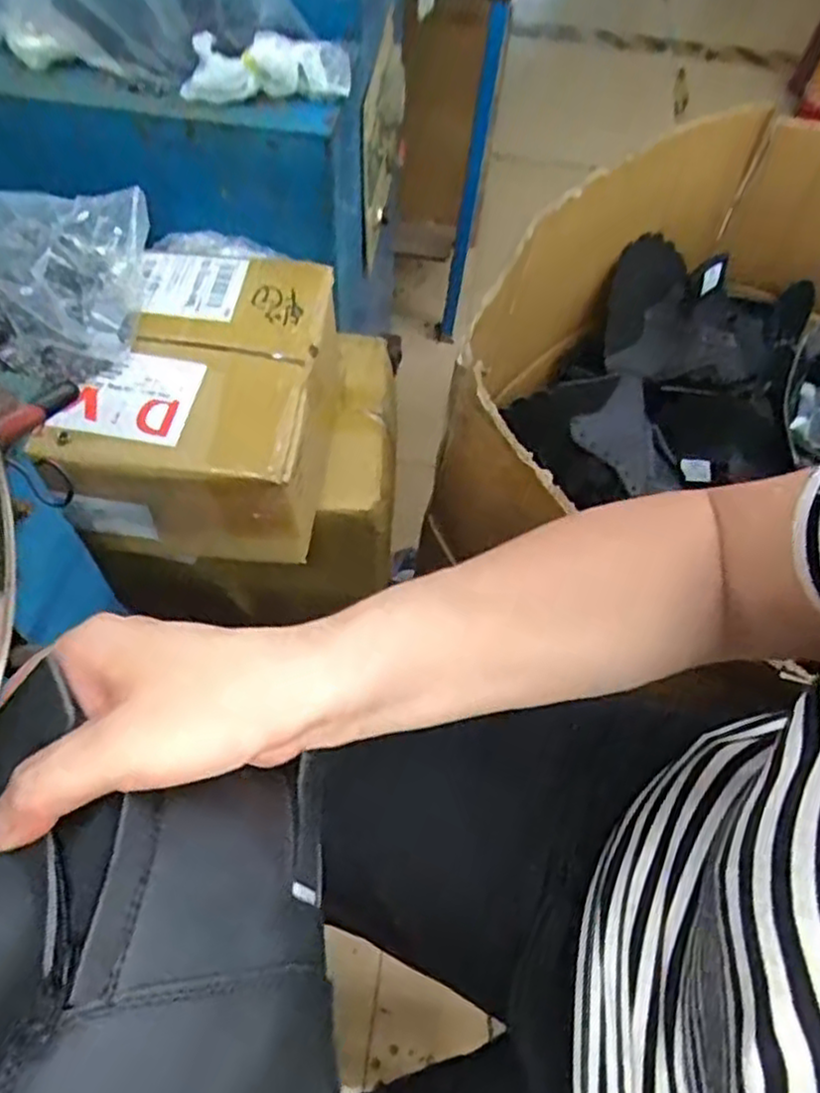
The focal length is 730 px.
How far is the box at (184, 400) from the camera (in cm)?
60.7
